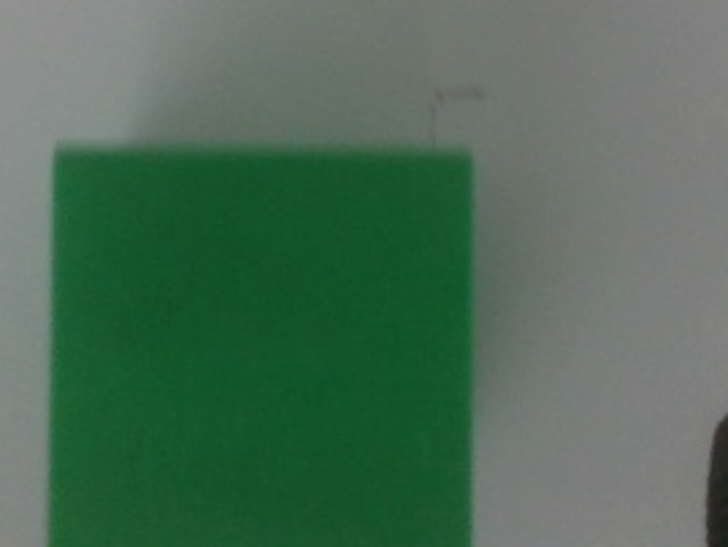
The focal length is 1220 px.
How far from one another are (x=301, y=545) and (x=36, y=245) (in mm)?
72

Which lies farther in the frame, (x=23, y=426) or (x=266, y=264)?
(x=23, y=426)

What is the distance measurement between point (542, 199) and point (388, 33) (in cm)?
3.5

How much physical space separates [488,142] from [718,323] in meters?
0.04

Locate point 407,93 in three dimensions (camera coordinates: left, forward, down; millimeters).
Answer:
(-7, 192, -28)

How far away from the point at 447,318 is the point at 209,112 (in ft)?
0.21

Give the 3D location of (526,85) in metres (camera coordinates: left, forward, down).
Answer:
(-0.025, 0.193, -0.030)

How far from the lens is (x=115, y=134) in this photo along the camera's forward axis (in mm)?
190

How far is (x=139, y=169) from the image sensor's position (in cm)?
14.1

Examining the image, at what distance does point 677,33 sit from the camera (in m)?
0.19

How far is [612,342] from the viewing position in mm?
194

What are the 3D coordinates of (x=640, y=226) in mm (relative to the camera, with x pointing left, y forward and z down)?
(-43, 194, -8)

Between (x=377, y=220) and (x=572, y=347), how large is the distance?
62 millimetres

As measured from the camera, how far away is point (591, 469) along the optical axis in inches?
7.67

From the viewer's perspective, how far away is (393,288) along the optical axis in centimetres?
14.4

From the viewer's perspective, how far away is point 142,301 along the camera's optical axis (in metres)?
0.14

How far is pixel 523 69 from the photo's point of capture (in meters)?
0.19

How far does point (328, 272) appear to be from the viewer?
143mm

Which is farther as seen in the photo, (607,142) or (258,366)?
(607,142)

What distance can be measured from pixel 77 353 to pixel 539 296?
0.08m

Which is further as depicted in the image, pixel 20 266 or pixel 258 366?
pixel 20 266
